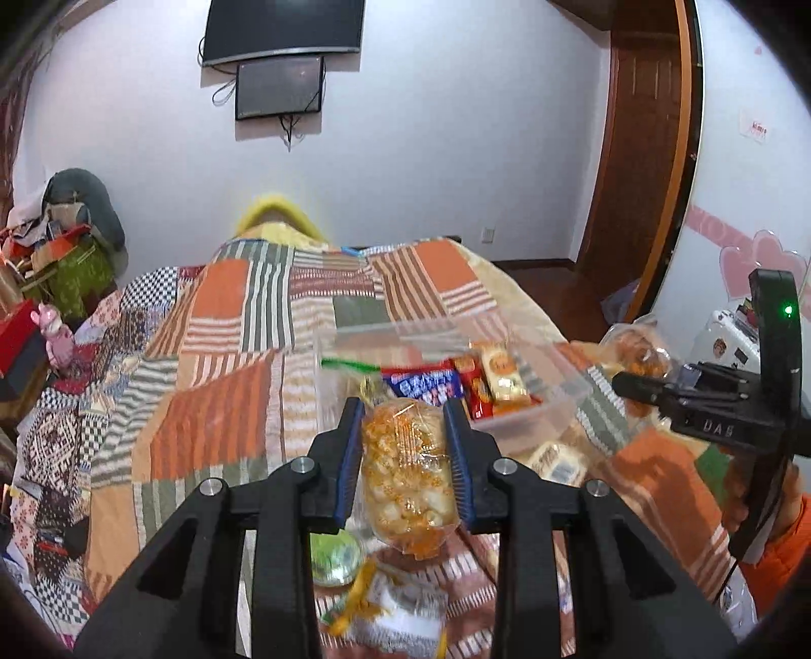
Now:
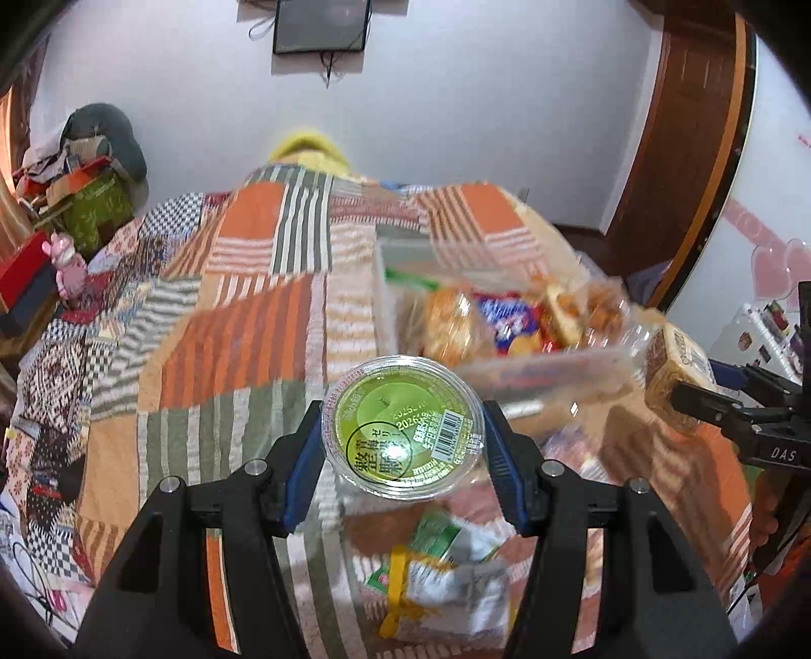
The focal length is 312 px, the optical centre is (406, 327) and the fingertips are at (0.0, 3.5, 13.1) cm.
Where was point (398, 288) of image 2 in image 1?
[335, 372]
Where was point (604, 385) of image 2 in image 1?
[544, 434]
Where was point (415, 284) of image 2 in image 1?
[349, 368]
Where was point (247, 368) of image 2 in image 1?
[219, 447]
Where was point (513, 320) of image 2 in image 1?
[440, 390]
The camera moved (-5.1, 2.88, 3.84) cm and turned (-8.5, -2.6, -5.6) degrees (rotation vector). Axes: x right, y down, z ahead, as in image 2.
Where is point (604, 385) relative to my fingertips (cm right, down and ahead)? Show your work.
Same point in image 1: (544, 434)
Lens distortion: too large to triangulate
Depth ≈ 25.4 cm
Right of the camera ≈ 19.2 cm
Down from the camera ≈ 5.6 cm
From the fingertips = (right, down, depth) - fingertips = (19.2, 5.6, 25.4) - (0.0, 3.5, 13.1) = (19.2, 2.1, 12.3) cm
Between the fingers? no
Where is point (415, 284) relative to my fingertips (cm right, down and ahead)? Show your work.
Same point in image 1: (349, 368)
Lens distortion: small
Without the rotation = (349, 368) rotated by (8.5, 2.6, 5.6) degrees = (362, 316)
Parallax in x = 362 - 415 = -53 px
Pixels from centre = 362 - 406 = -44 px
Depth = (focal length · move right - pixels from centre · move ahead) / parallax = (312 · (-5.1) - (-44) · 3.84) / (-53) = (-1591.2 - (-168.96)) / (-53) = -1422.24 / (-53) = 26.8 cm
Right of the camera = (x - centre x) · depth / focal length = (415 - 406) · 26.8 / 312 = 0.8 cm
Down from the camera = (y - centre y) · depth / focal length = (284 - 327) · 26.8 / 312 = -3.7 cm
From the fingertips = (right, down, depth) - fingertips = (0.8, -3.7, 26.8) - (0.0, 3.5, 13.1) = (0.8, -7.2, 13.7) cm
Between the fingers? no
